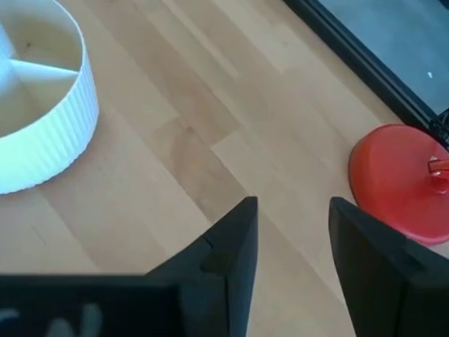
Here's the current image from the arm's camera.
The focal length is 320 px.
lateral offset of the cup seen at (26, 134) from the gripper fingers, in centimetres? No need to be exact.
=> Maybe 16 centimetres left.
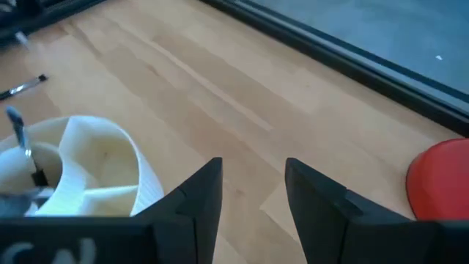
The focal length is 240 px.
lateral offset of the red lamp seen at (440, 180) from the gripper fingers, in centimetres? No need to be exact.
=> Maybe 21 centimetres right.
